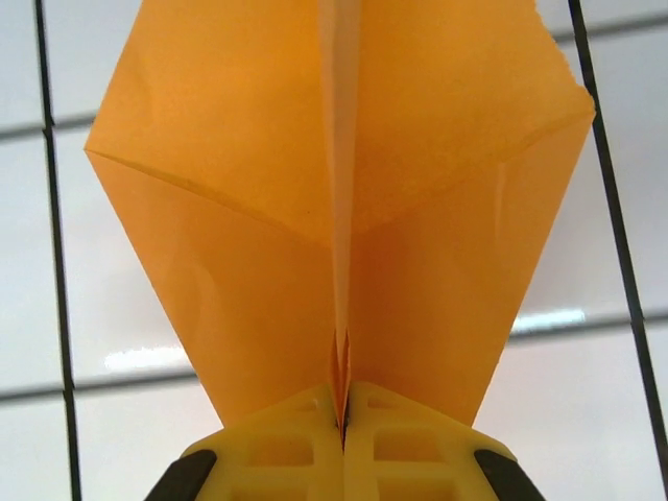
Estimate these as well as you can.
Query: Range to the spot at (626, 403)?
Result: Approximately 133 millimetres.
Query: What is the distance between the camera and the spot at (665, 204)?
Result: Approximately 136 millimetres.
Query: Depth reading at the spot at (172, 410)?
Result: Approximately 146 millimetres.
Query: hey which is further back, the spot at (189, 443) or the spot at (239, 467)
Result: The spot at (189, 443).
Query: Tell me the distance from the viewpoint to the spot at (57, 75).
Result: Approximately 159 millimetres.
Query: Could you estimate how far the spot at (412, 294) is from the camera?
Result: Approximately 120 millimetres.
